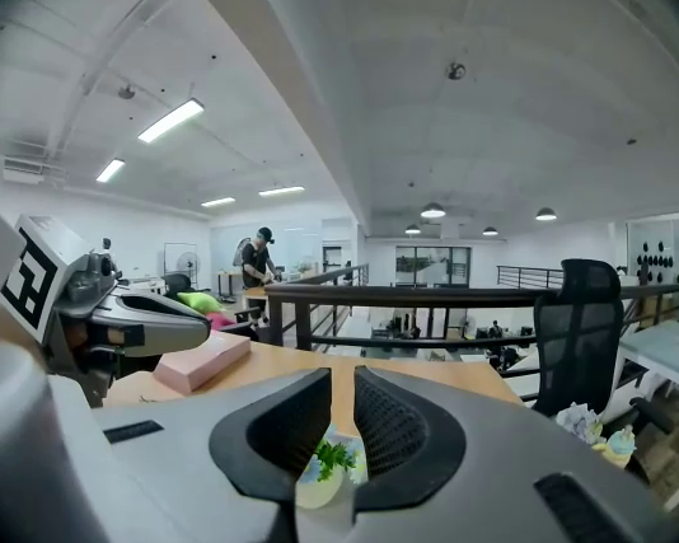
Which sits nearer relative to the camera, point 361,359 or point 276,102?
point 361,359

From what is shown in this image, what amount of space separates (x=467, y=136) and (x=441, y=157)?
865mm

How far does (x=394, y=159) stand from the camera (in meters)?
3.997

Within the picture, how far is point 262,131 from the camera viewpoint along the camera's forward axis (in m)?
3.100

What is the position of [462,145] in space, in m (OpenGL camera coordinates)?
(2.466, 2.563, -3.083)

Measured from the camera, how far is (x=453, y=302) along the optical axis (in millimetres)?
691

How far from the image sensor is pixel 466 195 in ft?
17.703

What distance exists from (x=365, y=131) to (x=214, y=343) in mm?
3889

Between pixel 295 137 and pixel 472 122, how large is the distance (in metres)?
3.303

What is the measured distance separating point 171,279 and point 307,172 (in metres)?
4.578

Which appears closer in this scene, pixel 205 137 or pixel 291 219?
pixel 205 137

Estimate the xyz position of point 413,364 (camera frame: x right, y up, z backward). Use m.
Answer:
(0.270, -0.340, -0.634)

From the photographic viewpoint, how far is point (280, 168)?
4.614 metres

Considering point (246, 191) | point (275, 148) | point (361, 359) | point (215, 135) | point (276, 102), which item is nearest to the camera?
point (361, 359)

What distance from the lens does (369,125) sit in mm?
2908

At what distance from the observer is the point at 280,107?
98.78 inches

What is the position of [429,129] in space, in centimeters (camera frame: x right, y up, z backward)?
(159.5, 257.2, -280.6)

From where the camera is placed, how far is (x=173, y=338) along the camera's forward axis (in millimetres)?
121

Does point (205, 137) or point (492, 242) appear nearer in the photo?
point (205, 137)

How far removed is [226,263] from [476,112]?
7173 millimetres

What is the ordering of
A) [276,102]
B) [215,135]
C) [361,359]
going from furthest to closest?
1. [215,135]
2. [276,102]
3. [361,359]

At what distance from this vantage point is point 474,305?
0.679 meters

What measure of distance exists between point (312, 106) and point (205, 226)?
6437mm
